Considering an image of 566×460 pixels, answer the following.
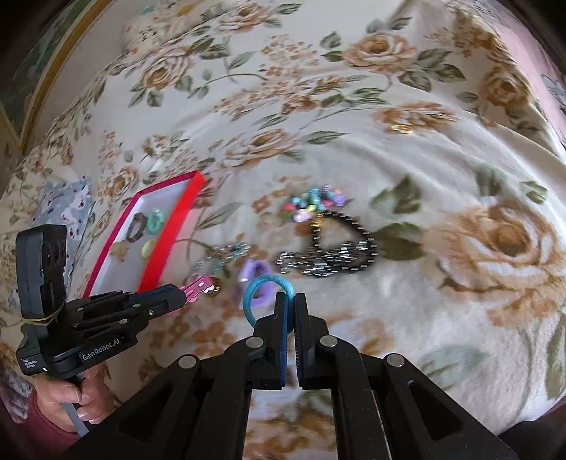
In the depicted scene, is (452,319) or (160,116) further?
(160,116)

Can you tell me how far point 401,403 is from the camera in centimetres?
4.5

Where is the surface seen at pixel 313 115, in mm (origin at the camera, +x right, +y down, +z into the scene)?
(49, -236, 355)

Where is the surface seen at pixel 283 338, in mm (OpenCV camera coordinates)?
(-2, 39, 83)

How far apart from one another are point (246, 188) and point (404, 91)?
1.264ft

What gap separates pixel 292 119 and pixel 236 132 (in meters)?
0.137

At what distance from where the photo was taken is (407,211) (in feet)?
0.596

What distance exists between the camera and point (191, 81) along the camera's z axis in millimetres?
433

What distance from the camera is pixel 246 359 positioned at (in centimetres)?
6.8

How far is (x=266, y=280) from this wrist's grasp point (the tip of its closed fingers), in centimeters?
2.0

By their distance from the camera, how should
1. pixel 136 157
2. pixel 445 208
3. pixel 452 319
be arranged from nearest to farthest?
pixel 452 319, pixel 445 208, pixel 136 157

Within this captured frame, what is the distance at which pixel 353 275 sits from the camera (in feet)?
0.553

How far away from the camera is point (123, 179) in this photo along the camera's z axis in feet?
1.815

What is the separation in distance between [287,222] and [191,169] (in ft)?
1.024

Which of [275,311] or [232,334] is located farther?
[232,334]

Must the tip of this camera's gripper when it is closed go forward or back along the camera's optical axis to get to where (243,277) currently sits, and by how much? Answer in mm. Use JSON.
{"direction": "forward", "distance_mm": 62}

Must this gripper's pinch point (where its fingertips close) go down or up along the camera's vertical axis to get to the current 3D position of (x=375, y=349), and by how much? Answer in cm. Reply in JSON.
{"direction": "down", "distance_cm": 3.5}

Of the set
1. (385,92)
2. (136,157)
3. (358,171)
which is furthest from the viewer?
(136,157)

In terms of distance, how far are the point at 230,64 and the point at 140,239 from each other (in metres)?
0.482

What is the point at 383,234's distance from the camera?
17.9 cm

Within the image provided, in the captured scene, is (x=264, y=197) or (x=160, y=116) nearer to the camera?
(x=264, y=197)

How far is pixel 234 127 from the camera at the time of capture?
448 mm

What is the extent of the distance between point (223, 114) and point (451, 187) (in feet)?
1.824

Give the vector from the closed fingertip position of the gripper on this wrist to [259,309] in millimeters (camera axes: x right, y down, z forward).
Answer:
(-25, 21, 50)

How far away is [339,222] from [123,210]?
0.607 m

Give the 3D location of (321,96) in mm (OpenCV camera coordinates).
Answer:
(74, -318, 392)

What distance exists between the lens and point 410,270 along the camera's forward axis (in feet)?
0.488
